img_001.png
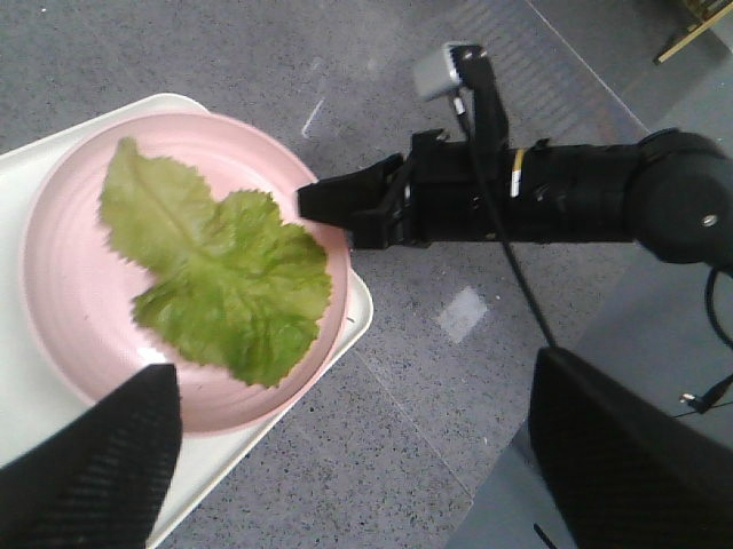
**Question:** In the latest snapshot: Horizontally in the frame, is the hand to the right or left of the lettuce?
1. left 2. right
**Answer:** 2

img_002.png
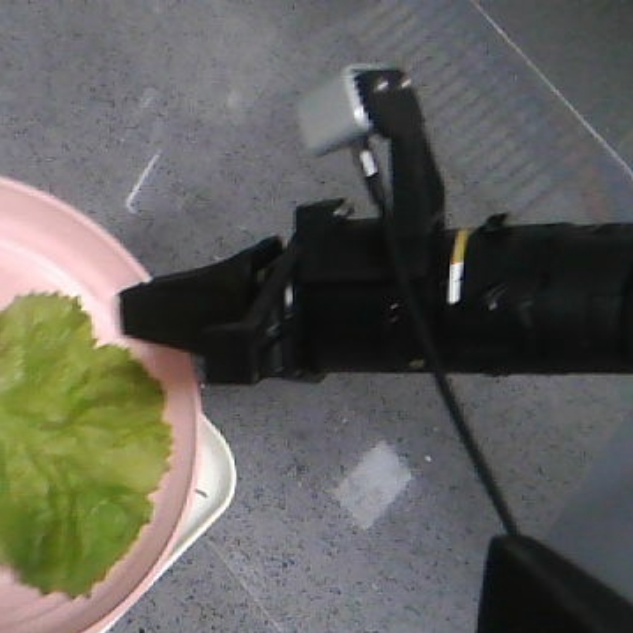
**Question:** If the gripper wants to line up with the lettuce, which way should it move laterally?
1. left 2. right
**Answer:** 1

